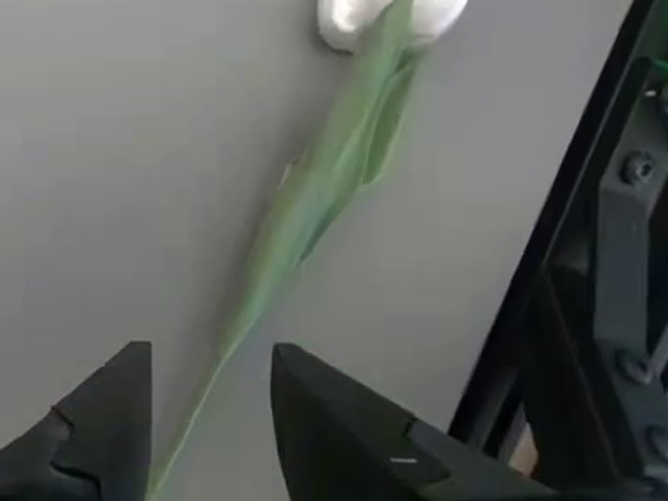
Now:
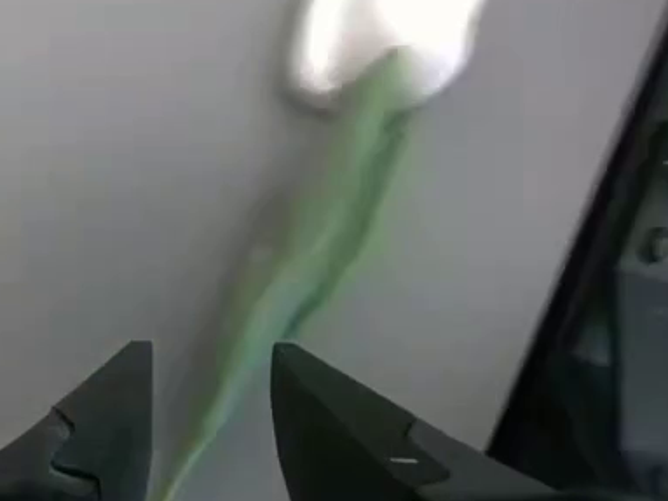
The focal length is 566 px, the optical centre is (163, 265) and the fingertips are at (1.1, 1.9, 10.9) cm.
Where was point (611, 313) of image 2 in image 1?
[592, 228]
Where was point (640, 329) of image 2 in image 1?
[616, 241]
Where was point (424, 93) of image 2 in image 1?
[436, 29]
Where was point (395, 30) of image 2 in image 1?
out of view
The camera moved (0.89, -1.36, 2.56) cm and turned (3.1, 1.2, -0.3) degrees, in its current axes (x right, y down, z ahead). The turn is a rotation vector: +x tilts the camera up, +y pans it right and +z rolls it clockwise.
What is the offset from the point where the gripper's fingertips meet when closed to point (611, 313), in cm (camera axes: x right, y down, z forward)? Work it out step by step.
Same point in image 1: (592, 228)
Lens distortion: small
Without the rotation = (592, 228) rotated by (-3.1, -1.2, 0.3) degrees = (573, 261)
Disparity in y = 261 - 313 = -52 px
Pixels from centre = 261 - 265 = -4 px
Depth = (focal length * move down - pixels from centre * move ahead) / disparity = (566 * (-1.36) - (-4) * 2.56) / (-52) = (-769.76 - (-10.24)) / (-52) = -759.52 / (-52) = 14.6 cm
Right of the camera ≈ 11.7 cm
Down from the camera ≈ 1.3 cm
Offset = (right, down, depth) - fingertips = (11.7, 1.3, 14.6) - (1.1, 1.9, 10.9) = (10.6, -0.6, 3.7) cm
Would closing now pinch that exact spot? no
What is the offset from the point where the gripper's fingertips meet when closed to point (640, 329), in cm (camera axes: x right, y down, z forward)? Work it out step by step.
Same point in image 1: (616, 241)
Lens distortion: small
Without the rotation = (616, 241) rotated by (-3.1, -1.2, 0.3) degrees = (597, 274)
Disparity in y = 274 - 329 = -55 px
Pixels from centre = 274 - 265 = 9 px
Depth = (focal length * move down - pixels from centre * move ahead) / disparity = (566 * (-1.36) - 9 * 2.56) / (-55) = (-769.76 - 23.04) / (-55) = -792.8 / (-55) = 14.4 cm
Right of the camera ≈ 12.3 cm
Down from the camera ≈ 1.6 cm
Offset = (right, down, depth) - fingertips = (12.3, 1.6, 14.4) - (1.1, 1.9, 10.9) = (11.2, -0.3, 3.5) cm
Would closing now pinch that exact spot? no
